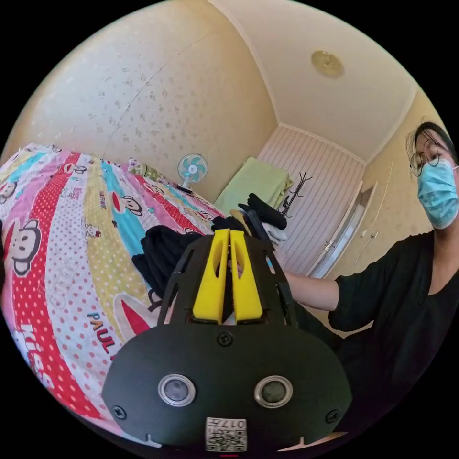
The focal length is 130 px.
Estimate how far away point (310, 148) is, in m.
1.927
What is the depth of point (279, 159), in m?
2.149
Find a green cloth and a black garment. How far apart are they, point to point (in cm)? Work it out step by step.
Green cloth: at (268, 182), depth ~ 197.3 cm
Black garment: at (265, 213), depth ~ 75.6 cm
Difference across the image ~ 78.9 cm
Depth difference = 197.3 - 75.6 = 121.7 cm
Total distance = sqrt(difference across the image**2 + depth difference**2) = sqrt(78.9**2 + 121.7**2) = 145.0 cm
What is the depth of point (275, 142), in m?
2.177
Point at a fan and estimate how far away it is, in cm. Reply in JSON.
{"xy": [191, 168], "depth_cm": 133.2}
